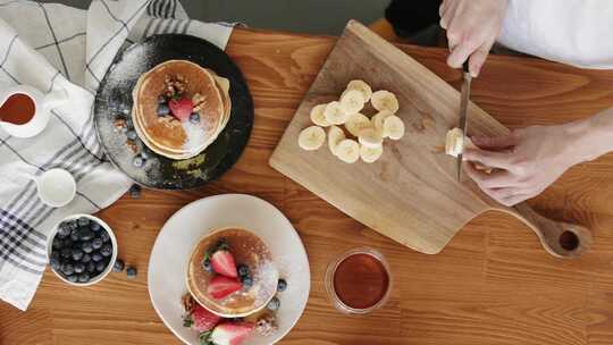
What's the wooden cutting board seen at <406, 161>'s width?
0.24 m.
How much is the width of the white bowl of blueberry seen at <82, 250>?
0.10 m.
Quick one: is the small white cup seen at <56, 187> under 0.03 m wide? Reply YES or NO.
NO.
